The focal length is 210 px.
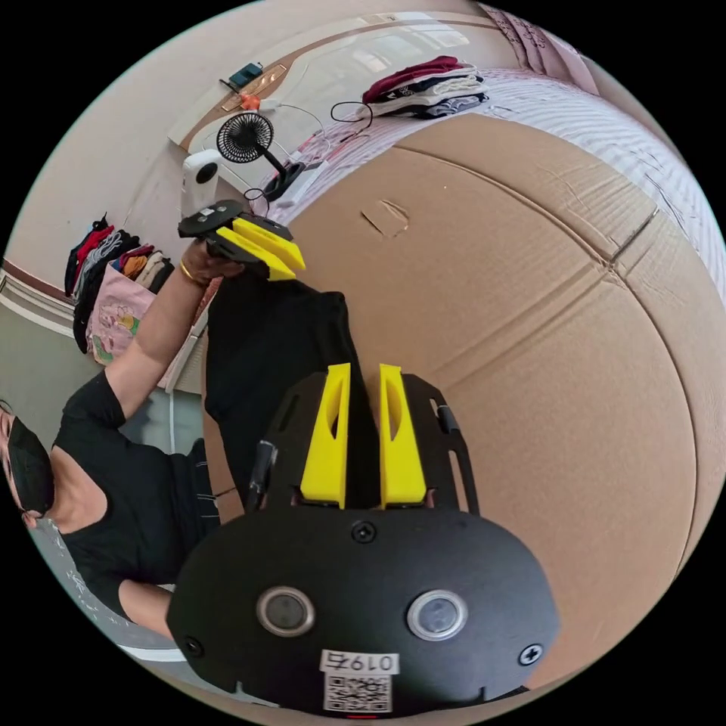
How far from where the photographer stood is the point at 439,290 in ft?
0.78

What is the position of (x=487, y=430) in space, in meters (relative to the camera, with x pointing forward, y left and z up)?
(0.177, -0.116, -0.062)

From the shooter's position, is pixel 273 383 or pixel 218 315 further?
pixel 218 315

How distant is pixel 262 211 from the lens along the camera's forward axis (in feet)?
2.24

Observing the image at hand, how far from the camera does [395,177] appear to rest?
1.109 ft

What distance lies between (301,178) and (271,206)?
0.519 ft

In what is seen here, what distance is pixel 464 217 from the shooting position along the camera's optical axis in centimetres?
24.1

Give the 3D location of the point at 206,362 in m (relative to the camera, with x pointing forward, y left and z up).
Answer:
(0.484, 0.435, 0.007)

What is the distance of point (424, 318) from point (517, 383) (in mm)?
124

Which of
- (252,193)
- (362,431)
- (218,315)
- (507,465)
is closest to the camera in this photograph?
(507,465)

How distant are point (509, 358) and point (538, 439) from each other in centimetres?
8.4

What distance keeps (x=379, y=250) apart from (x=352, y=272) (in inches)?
2.14

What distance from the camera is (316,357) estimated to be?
0.930ft

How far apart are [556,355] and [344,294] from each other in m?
0.29

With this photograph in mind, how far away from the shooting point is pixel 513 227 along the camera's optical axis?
0.20 m

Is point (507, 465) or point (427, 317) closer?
point (507, 465)

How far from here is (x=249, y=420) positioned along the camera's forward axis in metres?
0.33

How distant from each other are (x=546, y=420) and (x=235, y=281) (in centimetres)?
66.0

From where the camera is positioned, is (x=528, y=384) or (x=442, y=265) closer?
(x=528, y=384)

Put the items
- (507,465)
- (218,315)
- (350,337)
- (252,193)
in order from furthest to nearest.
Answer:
1. (252,193)
2. (218,315)
3. (350,337)
4. (507,465)

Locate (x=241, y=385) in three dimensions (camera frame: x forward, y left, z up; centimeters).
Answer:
(36.1, 23.6, -3.8)

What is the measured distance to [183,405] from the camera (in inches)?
54.57

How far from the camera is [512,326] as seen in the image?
0.611ft
